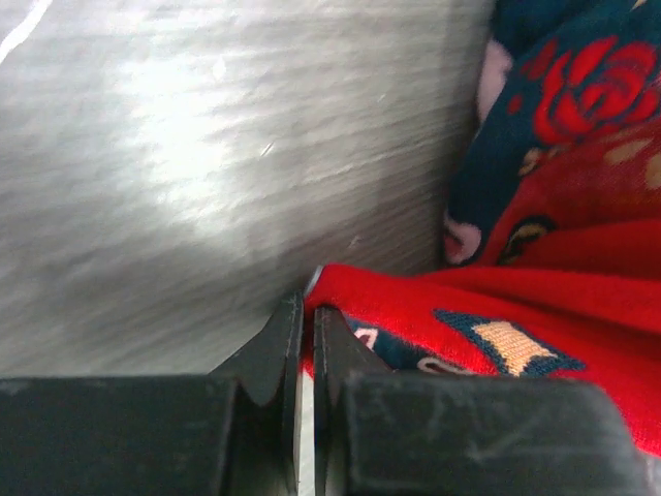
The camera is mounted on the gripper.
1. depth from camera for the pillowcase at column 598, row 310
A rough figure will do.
12 cm from the camera.
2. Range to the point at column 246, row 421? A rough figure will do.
About 4 cm from the camera.
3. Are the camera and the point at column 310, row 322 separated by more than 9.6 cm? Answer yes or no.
yes
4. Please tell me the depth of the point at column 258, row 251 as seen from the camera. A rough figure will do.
Approximately 13 cm.
